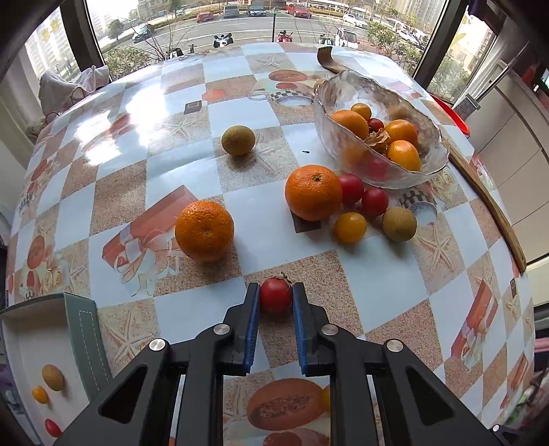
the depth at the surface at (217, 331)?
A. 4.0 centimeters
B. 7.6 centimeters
B. 7.6 centimeters
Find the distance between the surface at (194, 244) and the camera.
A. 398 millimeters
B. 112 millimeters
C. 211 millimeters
B. 112 millimeters
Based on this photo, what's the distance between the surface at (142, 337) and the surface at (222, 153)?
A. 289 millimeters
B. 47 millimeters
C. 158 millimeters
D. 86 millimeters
C. 158 millimeters
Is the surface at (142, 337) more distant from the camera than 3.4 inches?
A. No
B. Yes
B. Yes
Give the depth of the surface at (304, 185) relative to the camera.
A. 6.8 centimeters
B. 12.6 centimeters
B. 12.6 centimeters
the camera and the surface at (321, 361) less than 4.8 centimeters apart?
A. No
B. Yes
A. No
